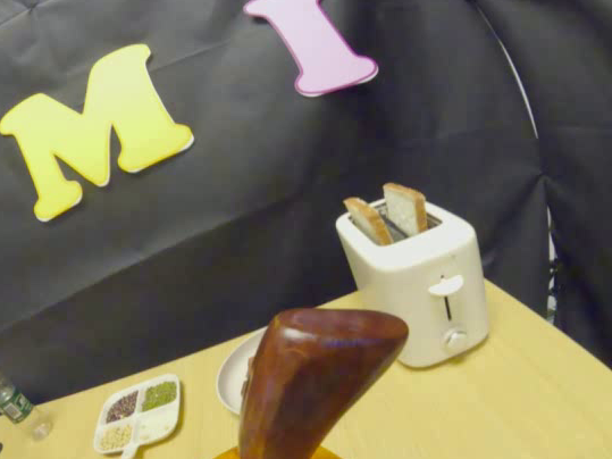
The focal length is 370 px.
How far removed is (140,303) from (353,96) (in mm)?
618

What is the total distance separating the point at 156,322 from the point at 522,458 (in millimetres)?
662

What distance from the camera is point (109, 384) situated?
21.89 inches

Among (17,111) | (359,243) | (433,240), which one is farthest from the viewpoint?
(17,111)

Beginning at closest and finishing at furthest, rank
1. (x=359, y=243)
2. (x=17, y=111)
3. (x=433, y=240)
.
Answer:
1. (x=433, y=240)
2. (x=359, y=243)
3. (x=17, y=111)

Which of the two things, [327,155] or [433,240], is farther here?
[327,155]

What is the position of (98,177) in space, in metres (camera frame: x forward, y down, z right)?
(0.602, -0.130, -0.383)

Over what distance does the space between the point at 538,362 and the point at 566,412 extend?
8.5 centimetres

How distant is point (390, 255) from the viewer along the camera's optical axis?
36.3 cm

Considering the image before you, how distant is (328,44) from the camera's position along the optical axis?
642 mm

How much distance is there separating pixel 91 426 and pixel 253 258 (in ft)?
1.505

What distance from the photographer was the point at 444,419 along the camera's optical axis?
301 millimetres

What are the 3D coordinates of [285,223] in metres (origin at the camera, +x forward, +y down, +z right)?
(0.678, -0.014, -0.038)

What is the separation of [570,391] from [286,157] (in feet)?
1.960

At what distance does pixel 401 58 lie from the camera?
0.672 metres

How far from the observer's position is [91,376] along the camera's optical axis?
2.064 ft

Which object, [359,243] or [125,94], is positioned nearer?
[359,243]

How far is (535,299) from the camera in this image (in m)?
0.850

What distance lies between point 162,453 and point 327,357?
1.454 feet

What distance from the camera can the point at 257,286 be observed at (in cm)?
68.5

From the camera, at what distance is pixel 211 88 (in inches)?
24.56

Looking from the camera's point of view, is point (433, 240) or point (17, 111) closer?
point (433, 240)

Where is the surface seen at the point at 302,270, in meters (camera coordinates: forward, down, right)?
(0.702, 0.091, -0.006)
